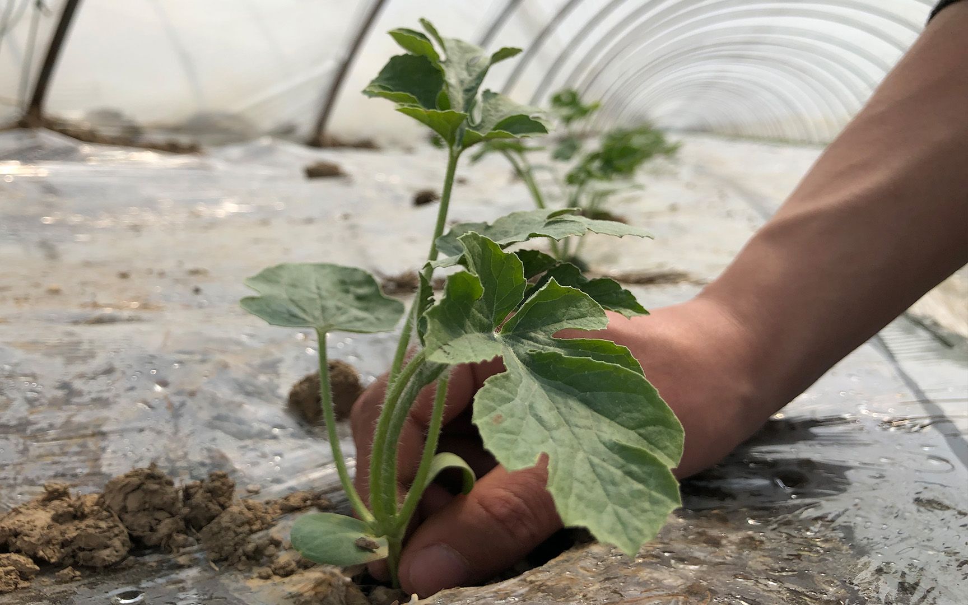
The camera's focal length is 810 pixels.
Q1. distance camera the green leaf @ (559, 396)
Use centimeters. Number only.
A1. 23

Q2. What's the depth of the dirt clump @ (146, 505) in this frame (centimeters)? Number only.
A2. 34

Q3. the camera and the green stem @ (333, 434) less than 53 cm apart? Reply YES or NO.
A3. YES.

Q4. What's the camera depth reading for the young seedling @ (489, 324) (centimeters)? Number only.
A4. 25

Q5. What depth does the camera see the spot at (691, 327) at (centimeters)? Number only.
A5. 35

